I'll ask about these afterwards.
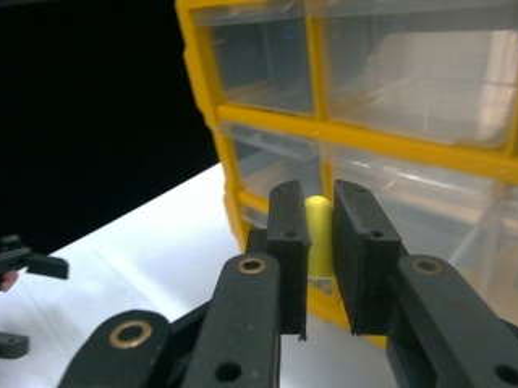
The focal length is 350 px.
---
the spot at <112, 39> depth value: 107.6 cm
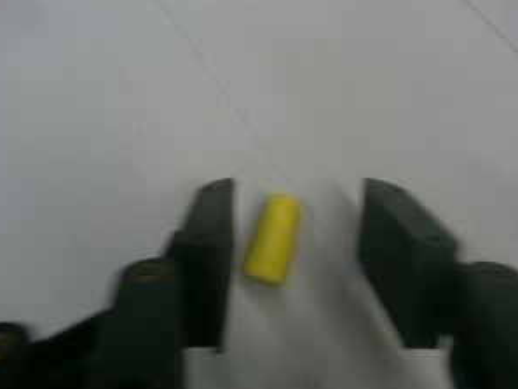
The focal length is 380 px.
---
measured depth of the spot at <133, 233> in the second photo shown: 11.3 cm
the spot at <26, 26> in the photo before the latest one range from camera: 94.4 cm
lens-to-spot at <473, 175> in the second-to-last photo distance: 18.1 cm
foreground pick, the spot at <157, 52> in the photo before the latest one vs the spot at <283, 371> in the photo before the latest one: the spot at <283, 371> in the photo before the latest one
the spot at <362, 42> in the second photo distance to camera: 13.0 cm
